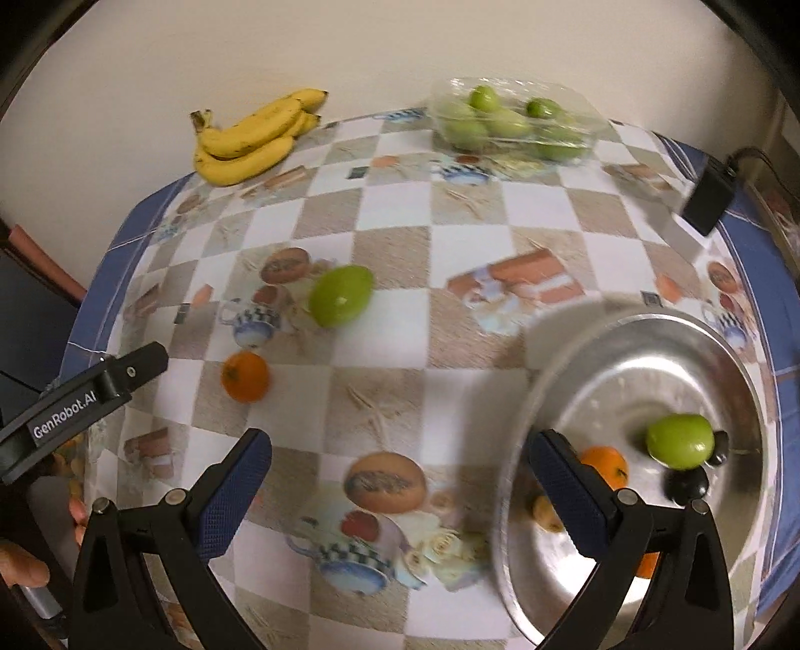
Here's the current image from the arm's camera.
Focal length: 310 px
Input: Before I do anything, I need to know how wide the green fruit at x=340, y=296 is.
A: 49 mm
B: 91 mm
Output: A
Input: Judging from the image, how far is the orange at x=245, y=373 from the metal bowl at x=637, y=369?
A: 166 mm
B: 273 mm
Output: B
